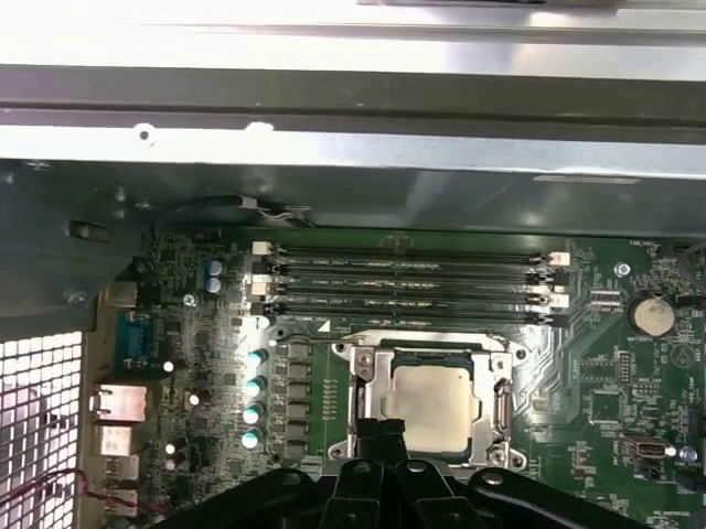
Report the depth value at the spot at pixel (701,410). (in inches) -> Looks like 8.9 inches.
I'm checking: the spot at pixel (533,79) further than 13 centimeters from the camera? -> no
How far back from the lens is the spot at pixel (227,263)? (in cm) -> Somewhere near 23.5 centimeters.
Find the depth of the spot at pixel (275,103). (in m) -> That's 0.084 meters.
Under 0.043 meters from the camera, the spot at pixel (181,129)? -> no
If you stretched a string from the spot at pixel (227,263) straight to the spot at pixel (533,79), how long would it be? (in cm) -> Around 18.5 centimeters, point to point.
